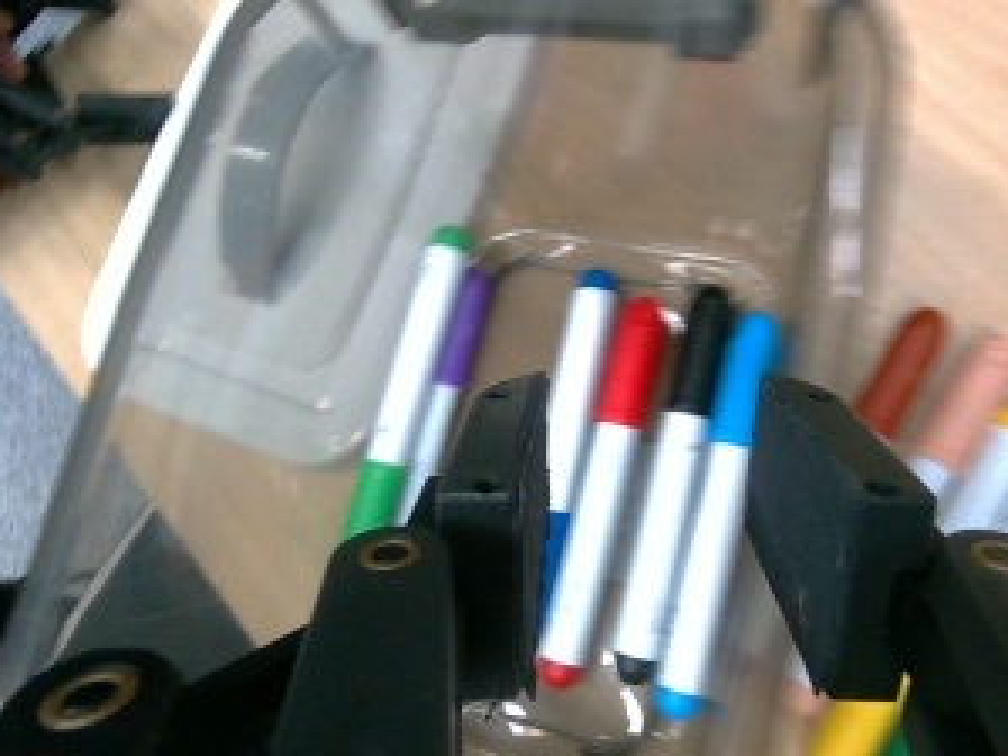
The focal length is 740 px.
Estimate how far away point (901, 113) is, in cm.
26.9
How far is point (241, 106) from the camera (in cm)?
18.8
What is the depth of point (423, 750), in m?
0.048
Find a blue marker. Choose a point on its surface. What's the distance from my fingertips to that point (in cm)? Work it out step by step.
Where the fingertips would meet: pixel (636, 447), depth ≈ 11.2 cm
Blue marker: pixel (750, 356), depth ≈ 24.7 cm
Forward = object depth − fingertip depth = 24.7 − 11.2 = 13.5 cm
Right of the fingertips ≈ 4.9 cm
Down from the fingertips ≈ -2.3 cm
Total distance = √(forward² + right² + down²) = √(13.5² + 4.9² + (-2.3)²) = 14.5 cm
